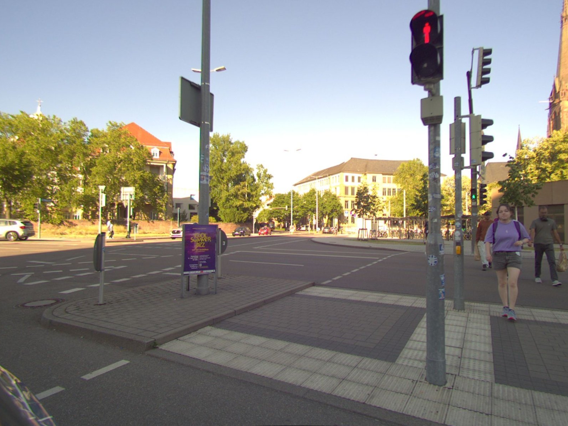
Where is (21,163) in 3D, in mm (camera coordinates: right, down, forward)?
(-32684, -6052, 45478)

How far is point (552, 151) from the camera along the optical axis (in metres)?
65.1

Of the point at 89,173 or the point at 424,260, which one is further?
the point at 89,173

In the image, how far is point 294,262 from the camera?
12.6 m

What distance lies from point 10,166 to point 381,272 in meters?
46.2

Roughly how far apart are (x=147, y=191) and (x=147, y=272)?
56871 mm

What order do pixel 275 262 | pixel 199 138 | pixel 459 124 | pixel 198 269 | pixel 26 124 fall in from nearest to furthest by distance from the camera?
pixel 459 124, pixel 199 138, pixel 198 269, pixel 275 262, pixel 26 124

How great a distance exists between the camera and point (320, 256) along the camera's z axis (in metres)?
14.4

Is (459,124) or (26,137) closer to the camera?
(459,124)

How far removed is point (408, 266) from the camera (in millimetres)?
11115

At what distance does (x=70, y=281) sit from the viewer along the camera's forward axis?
9.03m

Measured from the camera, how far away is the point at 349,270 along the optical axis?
1043 cm

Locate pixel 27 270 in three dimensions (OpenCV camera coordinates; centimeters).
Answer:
(-781, 171, 1111)

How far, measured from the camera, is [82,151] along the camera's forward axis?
5778cm

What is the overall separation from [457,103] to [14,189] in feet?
169

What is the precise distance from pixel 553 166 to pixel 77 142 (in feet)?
274

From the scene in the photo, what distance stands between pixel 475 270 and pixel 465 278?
1611 millimetres

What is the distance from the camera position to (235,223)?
2983 inches

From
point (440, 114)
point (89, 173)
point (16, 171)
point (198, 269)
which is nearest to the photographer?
point (440, 114)

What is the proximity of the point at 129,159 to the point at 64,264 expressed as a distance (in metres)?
52.8

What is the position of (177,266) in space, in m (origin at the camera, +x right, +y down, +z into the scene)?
(-3.47, 1.70, 11.72)

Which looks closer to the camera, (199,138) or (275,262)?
(199,138)

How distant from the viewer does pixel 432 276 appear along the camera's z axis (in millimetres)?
9280
